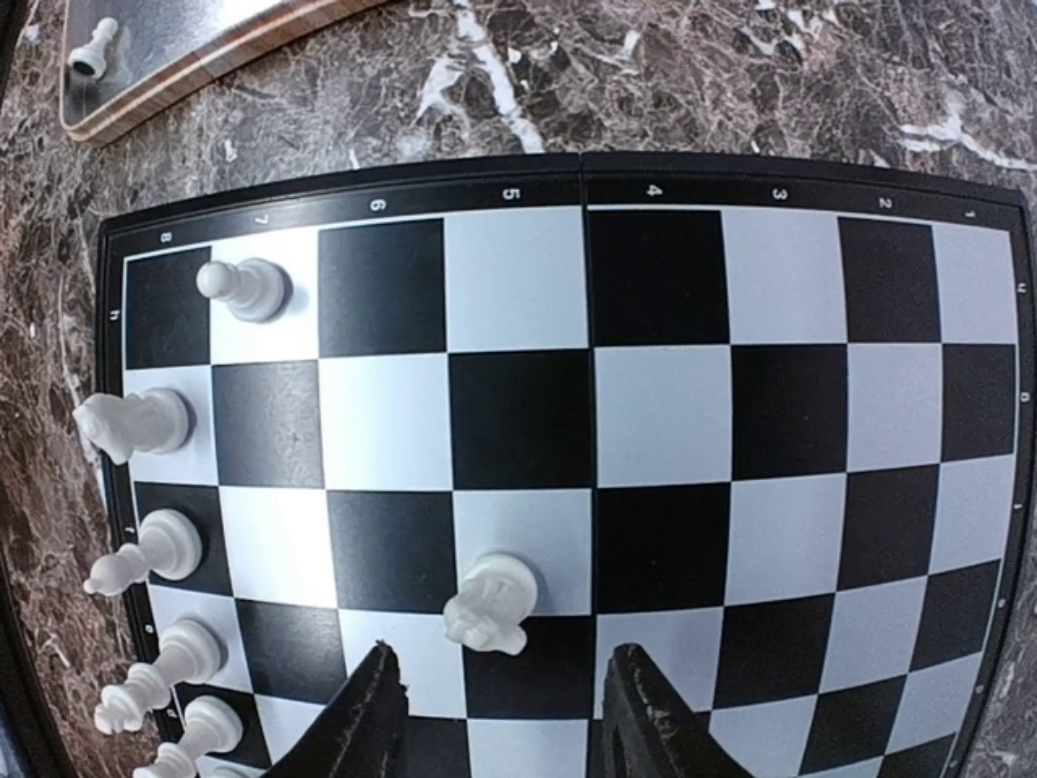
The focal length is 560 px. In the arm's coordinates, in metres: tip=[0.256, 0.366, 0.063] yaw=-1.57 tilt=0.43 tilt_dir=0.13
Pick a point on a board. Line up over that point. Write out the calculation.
Board: at (721, 389)
Going straight down, the gripper lands at: (512, 617)
Gap right in the picture ≈ 0.048 m
Gap up in the picture ≈ 0.051 m
Picture right, in the arm's axes = (cos(yaw), sin(yaw)) = (cos(-1.57), sin(-1.57)) = (0.001, -1.000)
Picture up, in the arm's axes = (-sin(yaw), cos(yaw)) = (1.000, 0.001)
Move = gap right · picture right + gap up · picture up = 0.048 · (0.001, -1.000) + 0.051 · (1.000, 0.001) = (0.051, -0.048) m
Goal = tip + move = (0.256, 0.366) + (0.051, -0.048) = (0.307, 0.318) m
Distance to move = √(0.051² + (-0.048)²) = 0.070 m
Lined up before the move (within 0.02 m)? 0.070 ≥ 0.02, so no
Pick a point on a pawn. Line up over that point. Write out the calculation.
Pawn: at (167, 550)
Going straight down, the gripper lands at: (512, 617)
Gap right in the picture ≈ -0.089 m
Gap up in the picture ≈ 0.010 m
Picture right, in the arm's axes = (cos(yaw), sin(yaw)) = (cos(-1.57), sin(-1.57)) = (0.001, -1.000)
Picture up, in the arm's axes = (-sin(yaw), cos(yaw)) = (1.000, 0.001)
Move = gap right · picture right + gap up · picture up = -0.089 · (0.001, -1.000) + 0.010 · (1.000, 0.001) = (0.010, 0.089) m
Goal = tip + move = (0.256, 0.366) + (0.010, 0.089) = (0.266, 0.455) m
Distance to move = √(0.010² + 0.089²) = 0.090 m
Lined up before the move (within 0.02 m)? 0.090 ≥ 0.02, so no
